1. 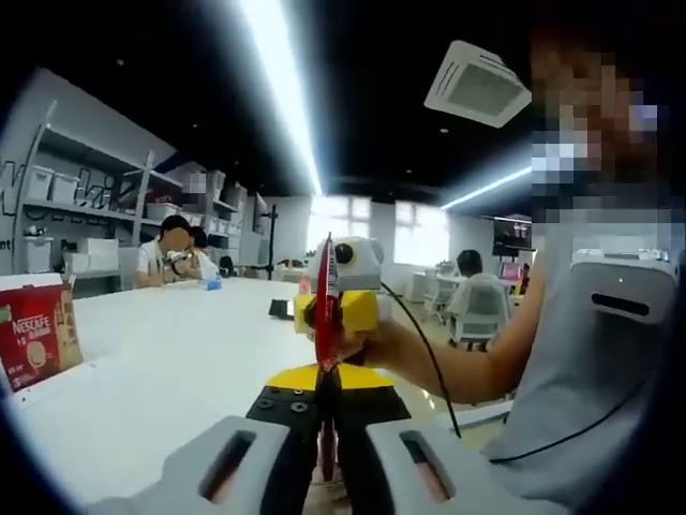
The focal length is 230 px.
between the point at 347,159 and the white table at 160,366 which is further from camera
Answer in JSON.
{"result": "point at 347,159"}

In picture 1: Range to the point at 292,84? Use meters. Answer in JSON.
{"result_m": 1.60}

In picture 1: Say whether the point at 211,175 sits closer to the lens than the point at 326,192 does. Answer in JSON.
{"result": true}

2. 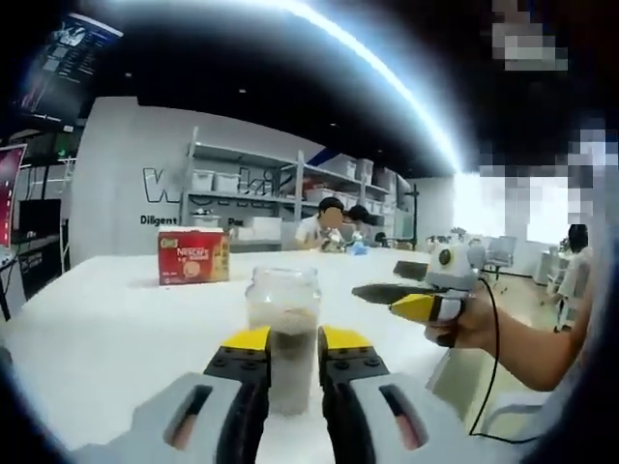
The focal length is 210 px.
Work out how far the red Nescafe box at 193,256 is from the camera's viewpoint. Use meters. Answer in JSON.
{"result_m": 0.57}

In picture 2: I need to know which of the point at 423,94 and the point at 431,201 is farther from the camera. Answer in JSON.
{"result": "point at 431,201"}

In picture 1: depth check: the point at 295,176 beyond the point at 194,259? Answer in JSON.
{"result": true}

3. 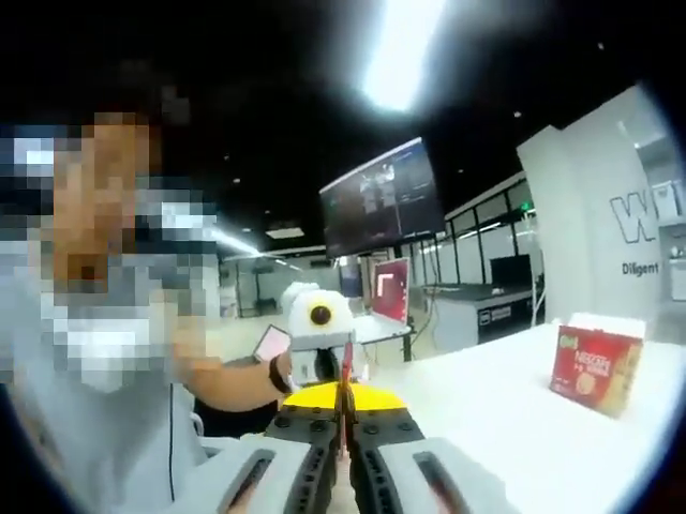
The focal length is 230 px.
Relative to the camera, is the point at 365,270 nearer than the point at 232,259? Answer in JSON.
{"result": false}

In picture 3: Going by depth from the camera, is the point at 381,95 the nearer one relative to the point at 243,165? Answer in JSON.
{"result": true}

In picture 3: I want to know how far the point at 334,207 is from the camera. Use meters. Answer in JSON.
{"result_m": 1.00}

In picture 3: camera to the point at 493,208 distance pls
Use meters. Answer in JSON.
{"result_m": 3.37}

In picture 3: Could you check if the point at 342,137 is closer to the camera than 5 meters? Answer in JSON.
{"result": true}

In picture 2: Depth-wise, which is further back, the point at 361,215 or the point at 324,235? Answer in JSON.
{"result": "point at 361,215"}

